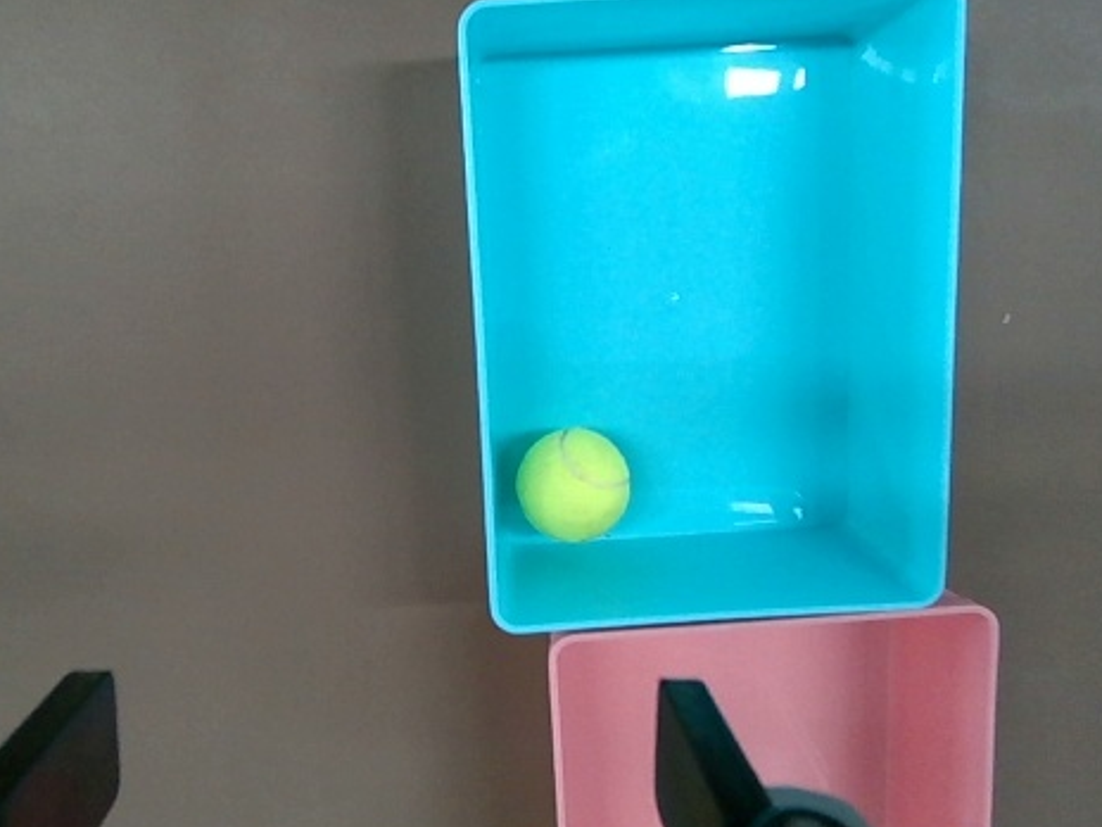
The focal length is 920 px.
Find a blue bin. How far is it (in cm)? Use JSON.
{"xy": [716, 169], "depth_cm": 54.6}
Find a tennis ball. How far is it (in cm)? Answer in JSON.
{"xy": [573, 474], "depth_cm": 52.2}
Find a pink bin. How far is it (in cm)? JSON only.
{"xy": [858, 706], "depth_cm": 60.0}
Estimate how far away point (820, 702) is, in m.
0.60
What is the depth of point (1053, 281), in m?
0.56
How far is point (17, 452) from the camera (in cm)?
57.6
